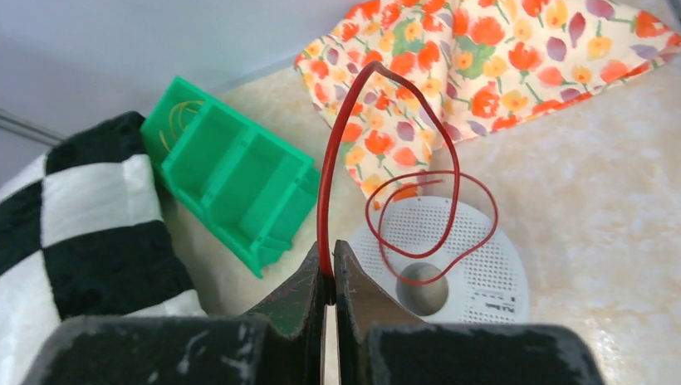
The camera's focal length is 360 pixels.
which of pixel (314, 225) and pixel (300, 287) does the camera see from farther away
pixel (314, 225)
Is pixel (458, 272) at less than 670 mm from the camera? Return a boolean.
True
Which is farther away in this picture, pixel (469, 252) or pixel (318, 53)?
pixel (318, 53)
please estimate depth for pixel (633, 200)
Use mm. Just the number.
369
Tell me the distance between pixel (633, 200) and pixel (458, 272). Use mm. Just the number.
201
